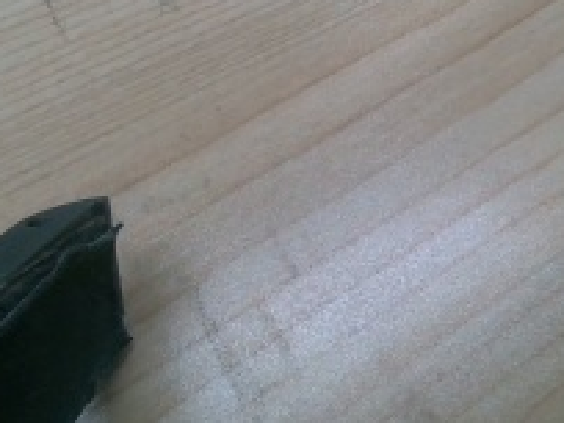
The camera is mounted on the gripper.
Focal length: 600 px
Input: how far away is point 297,111 from the camera in this shot
Output: Roughly 11.3 cm from the viewpoint.
Input: how far away is point 496,117 from the camera in this shot
Output: Roughly 10.8 cm from the viewpoint.
Input: how far away is point 557,341 from the camera in this shot
Output: Roughly 9.2 cm from the viewpoint.
Input: how far away is point 98,150 from the camera in this shot
Output: Roughly 11.4 cm from the viewpoint.
Input: how far away is point 465,31 from the camera in this shot
Output: Roughly 11.6 cm from the viewpoint.
Input: how far away is point 526,1 from the camera in this shot
Output: Roughly 11.8 cm from the viewpoint.
